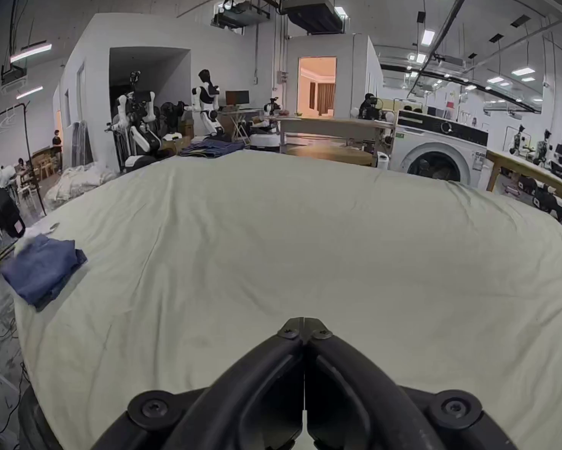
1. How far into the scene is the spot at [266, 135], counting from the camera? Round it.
146 in
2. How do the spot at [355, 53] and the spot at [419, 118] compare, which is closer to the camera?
the spot at [419, 118]
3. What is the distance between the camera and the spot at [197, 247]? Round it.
14 in
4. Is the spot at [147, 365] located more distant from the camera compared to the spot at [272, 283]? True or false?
false
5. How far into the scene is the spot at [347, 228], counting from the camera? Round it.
16 in
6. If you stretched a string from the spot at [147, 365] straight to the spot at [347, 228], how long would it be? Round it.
15 in
